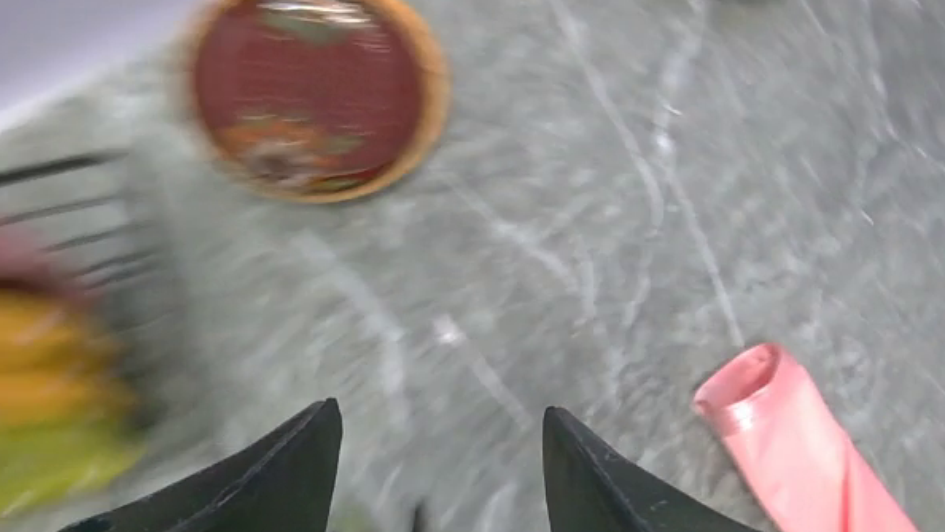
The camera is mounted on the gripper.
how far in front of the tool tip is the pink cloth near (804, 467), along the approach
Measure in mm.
130 millimetres.

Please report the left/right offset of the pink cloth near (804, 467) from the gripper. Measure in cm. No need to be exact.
Right: 24 centimetres.

